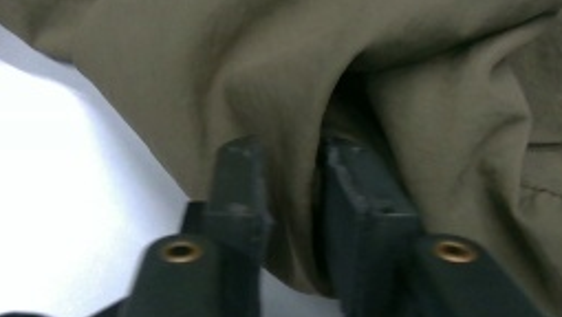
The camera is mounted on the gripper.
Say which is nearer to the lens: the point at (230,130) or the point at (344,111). the point at (230,130)
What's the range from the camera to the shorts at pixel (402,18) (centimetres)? 11.2 cm
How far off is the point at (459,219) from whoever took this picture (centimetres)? 12.2 cm
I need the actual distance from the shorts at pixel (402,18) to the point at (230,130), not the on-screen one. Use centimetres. 5.1 cm
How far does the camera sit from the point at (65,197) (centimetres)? 14.1 cm
